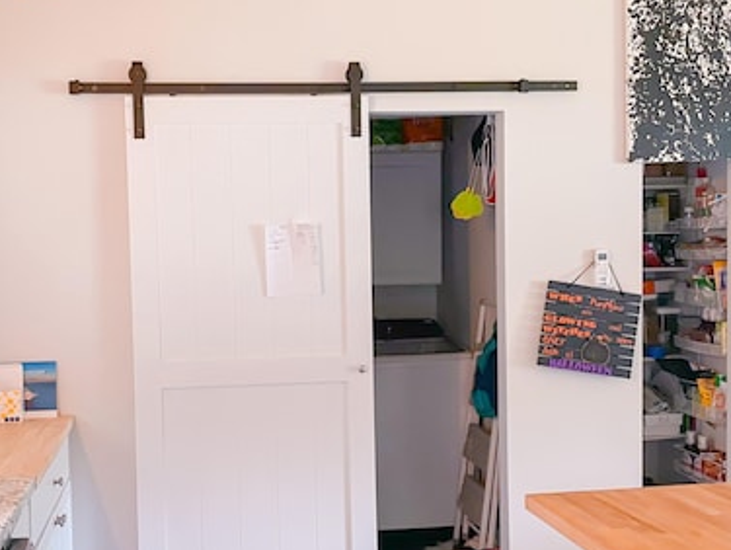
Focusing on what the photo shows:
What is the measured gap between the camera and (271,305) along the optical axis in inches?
117

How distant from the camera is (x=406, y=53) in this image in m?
3.12

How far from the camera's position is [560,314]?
3215 mm

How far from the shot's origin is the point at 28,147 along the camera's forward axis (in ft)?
9.35

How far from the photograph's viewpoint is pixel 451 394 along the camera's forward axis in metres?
3.98

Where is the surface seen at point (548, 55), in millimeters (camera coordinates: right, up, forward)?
(689, 834, 3232)

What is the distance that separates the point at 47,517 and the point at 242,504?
768 mm

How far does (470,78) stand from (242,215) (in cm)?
101

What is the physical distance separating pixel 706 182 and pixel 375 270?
1626 millimetres

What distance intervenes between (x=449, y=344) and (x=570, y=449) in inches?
44.0

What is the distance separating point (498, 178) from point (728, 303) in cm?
107

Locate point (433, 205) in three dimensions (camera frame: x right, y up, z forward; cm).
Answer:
(36, 37, 452)

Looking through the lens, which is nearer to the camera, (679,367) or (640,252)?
(640,252)

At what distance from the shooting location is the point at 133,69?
2.85 meters

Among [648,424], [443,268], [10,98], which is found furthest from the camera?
[443,268]

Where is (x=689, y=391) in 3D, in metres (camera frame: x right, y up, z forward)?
(1.46, -0.53, 3.89)

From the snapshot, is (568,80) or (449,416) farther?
(449,416)

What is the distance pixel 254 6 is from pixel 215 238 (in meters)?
0.86

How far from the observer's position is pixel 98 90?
284cm

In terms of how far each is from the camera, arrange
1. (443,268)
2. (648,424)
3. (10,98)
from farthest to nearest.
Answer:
(443,268) > (648,424) > (10,98)

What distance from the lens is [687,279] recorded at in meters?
3.97

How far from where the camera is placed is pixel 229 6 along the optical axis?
2.97 meters
